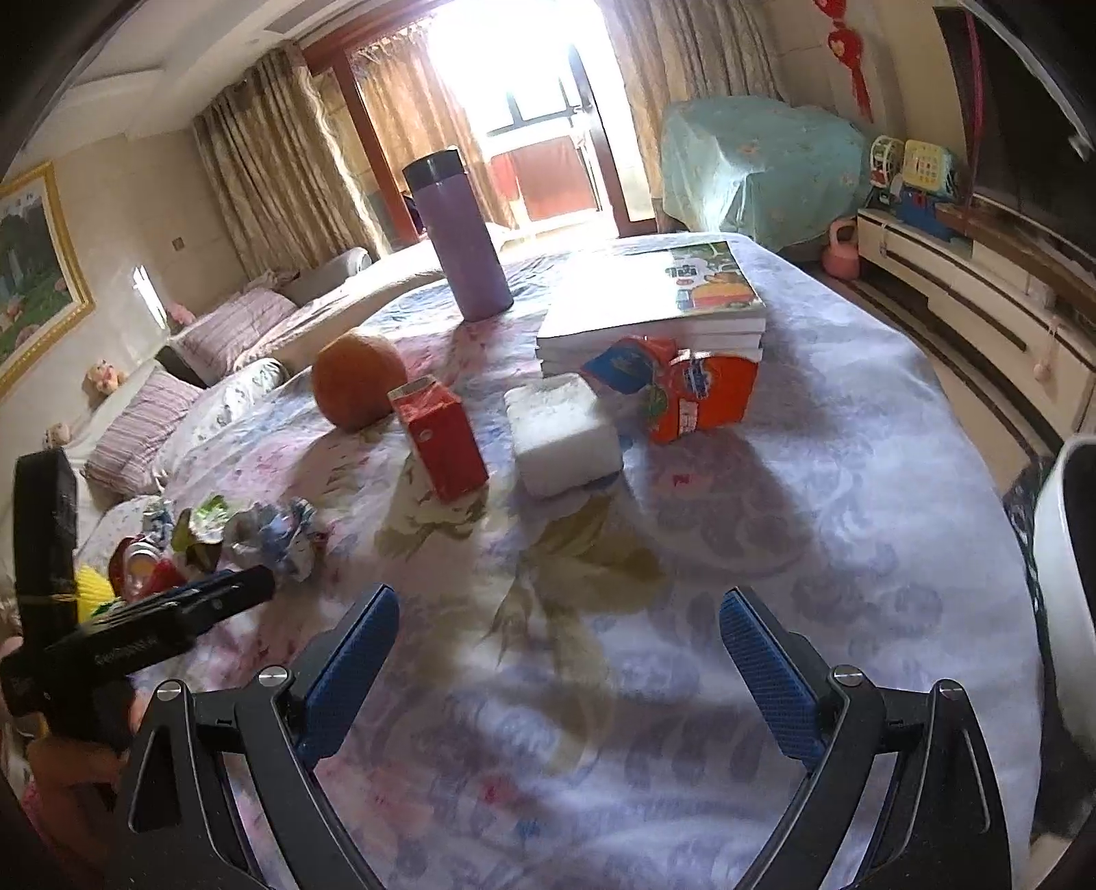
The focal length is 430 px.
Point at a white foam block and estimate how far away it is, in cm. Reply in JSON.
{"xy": [565, 437], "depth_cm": 19.4}
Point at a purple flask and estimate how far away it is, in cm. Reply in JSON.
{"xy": [439, 183], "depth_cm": 33.7}
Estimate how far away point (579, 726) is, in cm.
12.5
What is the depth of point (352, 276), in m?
1.958
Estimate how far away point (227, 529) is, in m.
0.194
